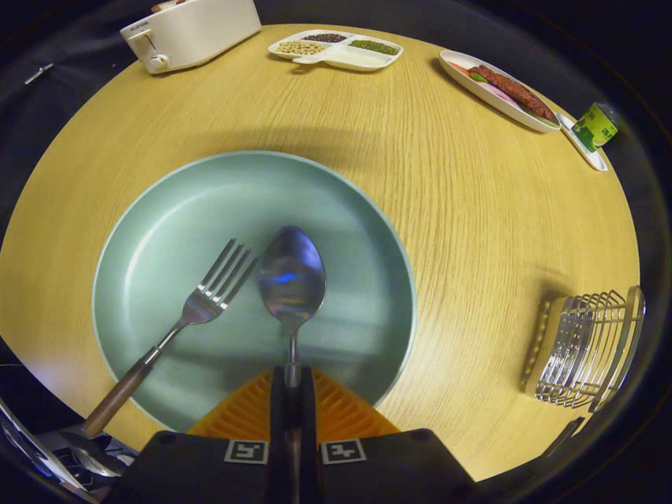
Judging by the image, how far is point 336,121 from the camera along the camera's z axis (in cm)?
19.8

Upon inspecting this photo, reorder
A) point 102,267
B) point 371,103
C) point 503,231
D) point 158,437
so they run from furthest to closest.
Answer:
point 371,103, point 503,231, point 102,267, point 158,437

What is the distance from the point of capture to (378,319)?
0.146 metres

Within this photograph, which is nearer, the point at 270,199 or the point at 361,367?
the point at 361,367

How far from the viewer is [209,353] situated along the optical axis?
137mm

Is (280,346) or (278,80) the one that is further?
(278,80)

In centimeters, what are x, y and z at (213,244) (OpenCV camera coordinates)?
(-7.9, -0.6, 15.4)

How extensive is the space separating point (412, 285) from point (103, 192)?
0.274m

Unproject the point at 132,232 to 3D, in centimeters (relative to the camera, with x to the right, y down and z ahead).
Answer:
(-13.7, -1.9, 13.6)

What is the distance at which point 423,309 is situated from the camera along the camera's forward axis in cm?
15.9

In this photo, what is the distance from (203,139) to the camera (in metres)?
0.185

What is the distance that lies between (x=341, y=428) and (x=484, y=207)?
19.9 centimetres

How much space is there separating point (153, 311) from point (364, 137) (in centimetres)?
22.1

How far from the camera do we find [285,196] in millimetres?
164

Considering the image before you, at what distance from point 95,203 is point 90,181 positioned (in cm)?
4.7

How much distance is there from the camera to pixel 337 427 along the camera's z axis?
7.6 centimetres

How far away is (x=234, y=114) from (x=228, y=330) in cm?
21.4

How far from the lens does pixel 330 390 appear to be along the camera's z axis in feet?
0.355

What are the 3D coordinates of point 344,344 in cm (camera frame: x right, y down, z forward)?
(0.6, 6.3, 14.5)

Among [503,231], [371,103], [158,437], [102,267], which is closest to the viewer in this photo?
[158,437]

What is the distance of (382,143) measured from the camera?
0.193 metres

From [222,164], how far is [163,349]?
14.9cm

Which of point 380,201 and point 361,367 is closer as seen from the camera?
point 361,367
